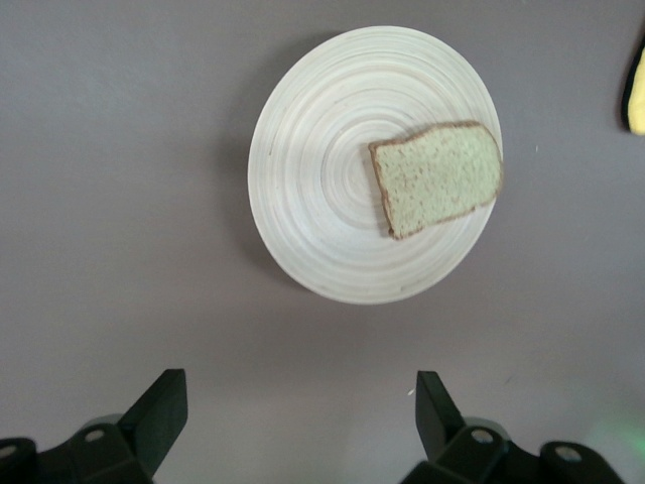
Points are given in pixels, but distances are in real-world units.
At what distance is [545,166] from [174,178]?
48.9cm

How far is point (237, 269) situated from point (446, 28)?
0.37 meters

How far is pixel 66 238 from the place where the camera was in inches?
15.47

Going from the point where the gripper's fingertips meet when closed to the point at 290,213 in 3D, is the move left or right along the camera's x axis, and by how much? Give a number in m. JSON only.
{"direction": "left", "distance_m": 0.029}

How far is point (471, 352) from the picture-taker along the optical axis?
60.6cm

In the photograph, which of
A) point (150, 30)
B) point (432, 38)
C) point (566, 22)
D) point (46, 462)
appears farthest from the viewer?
point (566, 22)

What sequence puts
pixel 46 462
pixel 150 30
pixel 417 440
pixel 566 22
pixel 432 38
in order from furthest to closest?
pixel 417 440
pixel 566 22
pixel 432 38
pixel 150 30
pixel 46 462

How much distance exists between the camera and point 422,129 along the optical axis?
0.46 meters

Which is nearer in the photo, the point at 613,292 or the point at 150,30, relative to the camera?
the point at 150,30

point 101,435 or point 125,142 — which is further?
point 125,142

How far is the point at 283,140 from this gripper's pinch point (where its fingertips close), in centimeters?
30.1

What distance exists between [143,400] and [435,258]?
42.3cm

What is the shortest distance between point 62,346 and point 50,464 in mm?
389

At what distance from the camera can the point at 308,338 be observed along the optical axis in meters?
0.51

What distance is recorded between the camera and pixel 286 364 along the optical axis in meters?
0.51

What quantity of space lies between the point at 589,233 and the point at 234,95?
563mm

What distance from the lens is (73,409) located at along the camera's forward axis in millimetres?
446

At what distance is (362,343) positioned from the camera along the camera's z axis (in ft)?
1.78

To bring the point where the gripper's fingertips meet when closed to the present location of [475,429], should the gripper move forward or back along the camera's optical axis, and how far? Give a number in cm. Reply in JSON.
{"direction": "back", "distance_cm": 5.6}

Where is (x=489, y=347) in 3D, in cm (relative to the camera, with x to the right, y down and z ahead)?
(25.9, 16.0, 61.5)

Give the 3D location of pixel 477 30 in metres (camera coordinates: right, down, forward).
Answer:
(0.181, -0.257, 0.462)

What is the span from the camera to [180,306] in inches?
17.69

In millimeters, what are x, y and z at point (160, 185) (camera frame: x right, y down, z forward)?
(-172, -64, 405)

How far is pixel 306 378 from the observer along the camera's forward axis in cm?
53.0

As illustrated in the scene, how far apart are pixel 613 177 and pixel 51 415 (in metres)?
0.82

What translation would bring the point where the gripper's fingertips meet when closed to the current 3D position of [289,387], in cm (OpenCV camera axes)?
(-3.8, 12.8, 36.1)
